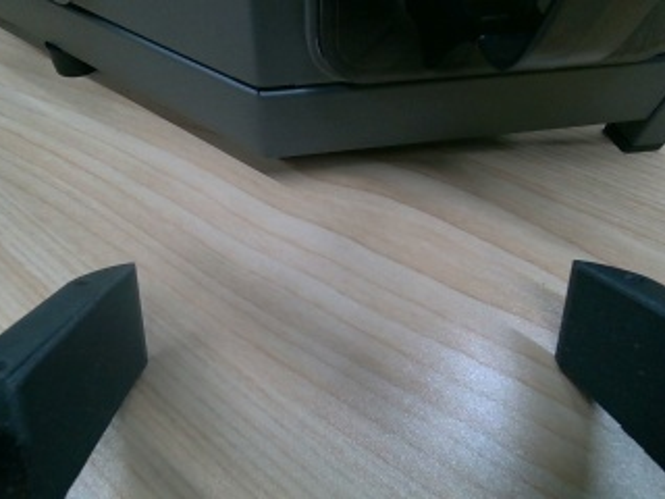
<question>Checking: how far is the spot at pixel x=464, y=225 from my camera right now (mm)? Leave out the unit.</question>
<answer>130</answer>
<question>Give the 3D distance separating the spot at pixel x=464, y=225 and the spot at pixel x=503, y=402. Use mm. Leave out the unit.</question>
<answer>51</answer>
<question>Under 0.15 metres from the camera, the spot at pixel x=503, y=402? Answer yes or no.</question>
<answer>yes</answer>
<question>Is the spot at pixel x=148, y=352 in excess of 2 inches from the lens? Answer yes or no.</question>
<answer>yes</answer>
